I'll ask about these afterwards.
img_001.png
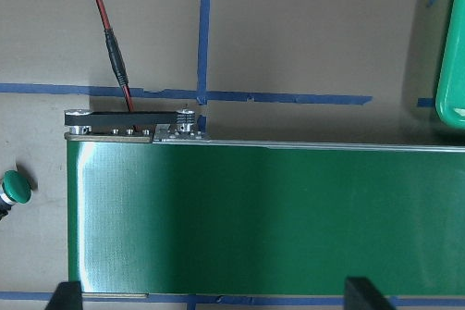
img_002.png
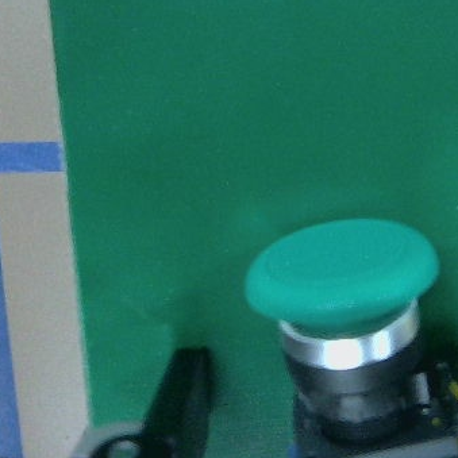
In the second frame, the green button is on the right.
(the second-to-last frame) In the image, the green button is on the left.
